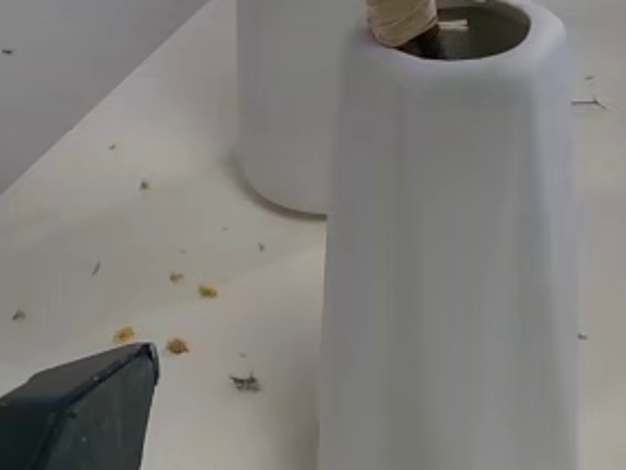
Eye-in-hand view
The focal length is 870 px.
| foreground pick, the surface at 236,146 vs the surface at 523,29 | the surface at 523,29 |
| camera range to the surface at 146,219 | 14.3 in |
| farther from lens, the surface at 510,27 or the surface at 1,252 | the surface at 1,252 |
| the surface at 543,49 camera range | 6.3 in |
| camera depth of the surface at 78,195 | 14.9 in |
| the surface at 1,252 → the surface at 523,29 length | 9.9 in |
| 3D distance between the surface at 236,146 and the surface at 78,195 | 2.9 in |
